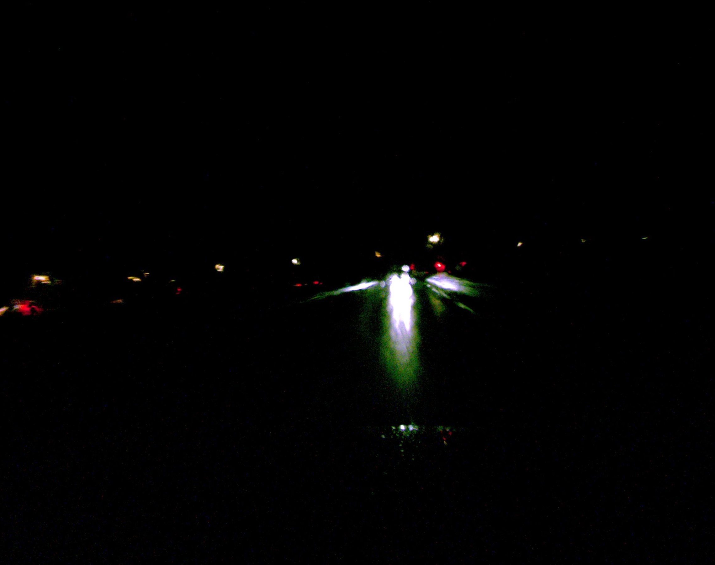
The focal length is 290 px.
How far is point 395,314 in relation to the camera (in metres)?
12.2

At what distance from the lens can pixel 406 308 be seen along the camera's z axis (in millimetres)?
13384

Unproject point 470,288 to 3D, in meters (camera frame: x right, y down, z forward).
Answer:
(5.02, 0.26, 12.49)

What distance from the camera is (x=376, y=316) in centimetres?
1157

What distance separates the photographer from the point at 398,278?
47.8m

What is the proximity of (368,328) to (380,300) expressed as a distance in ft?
29.6

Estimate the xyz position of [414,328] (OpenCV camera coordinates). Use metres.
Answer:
(1.80, 1.43, 8.84)

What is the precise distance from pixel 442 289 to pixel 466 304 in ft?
34.1

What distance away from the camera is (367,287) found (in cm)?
2876

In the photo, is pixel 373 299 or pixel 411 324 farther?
pixel 373 299

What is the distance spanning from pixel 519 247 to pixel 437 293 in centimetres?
6875

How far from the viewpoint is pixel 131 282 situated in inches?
2199

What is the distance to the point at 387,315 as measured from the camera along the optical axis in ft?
38.5

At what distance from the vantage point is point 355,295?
2267 centimetres

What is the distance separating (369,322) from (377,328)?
110 cm

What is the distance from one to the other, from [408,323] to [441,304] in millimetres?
5886

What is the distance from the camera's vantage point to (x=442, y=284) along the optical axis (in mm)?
23203

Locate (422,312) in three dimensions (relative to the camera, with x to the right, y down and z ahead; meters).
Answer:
(2.90, 1.29, 12.35)

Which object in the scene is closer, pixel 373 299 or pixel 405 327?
pixel 405 327

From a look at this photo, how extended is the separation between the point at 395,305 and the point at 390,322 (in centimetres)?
502
